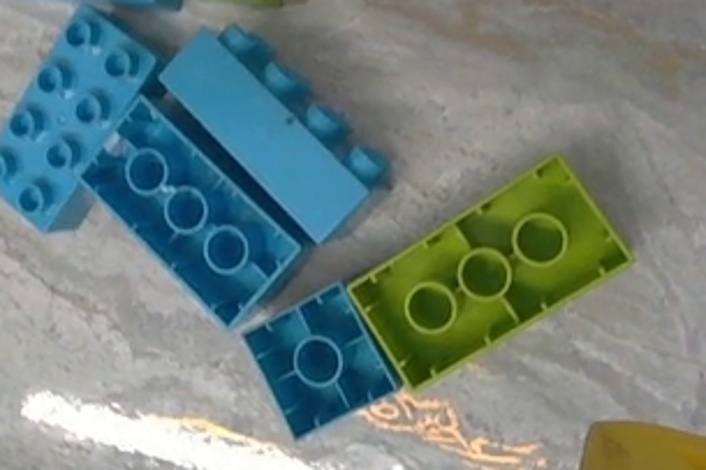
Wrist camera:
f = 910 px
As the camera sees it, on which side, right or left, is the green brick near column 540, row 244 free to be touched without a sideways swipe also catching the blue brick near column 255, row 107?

right

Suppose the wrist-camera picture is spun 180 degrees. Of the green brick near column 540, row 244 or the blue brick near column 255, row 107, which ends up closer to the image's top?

the green brick

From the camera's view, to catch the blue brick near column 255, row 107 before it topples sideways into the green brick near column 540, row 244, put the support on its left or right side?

right

